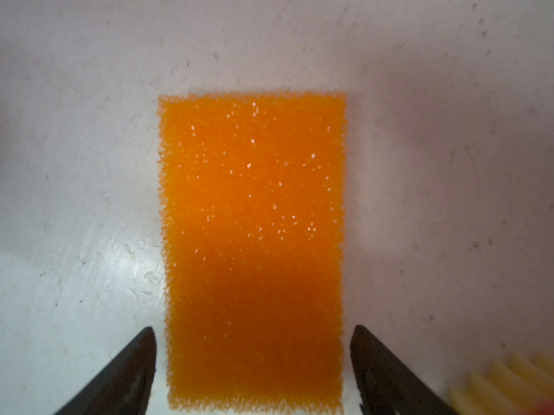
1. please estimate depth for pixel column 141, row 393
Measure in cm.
7.7
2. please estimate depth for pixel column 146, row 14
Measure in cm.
9.5
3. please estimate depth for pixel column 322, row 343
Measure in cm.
11.2
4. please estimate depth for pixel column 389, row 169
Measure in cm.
10.9
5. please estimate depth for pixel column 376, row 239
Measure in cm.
11.1
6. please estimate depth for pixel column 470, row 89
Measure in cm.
11.0
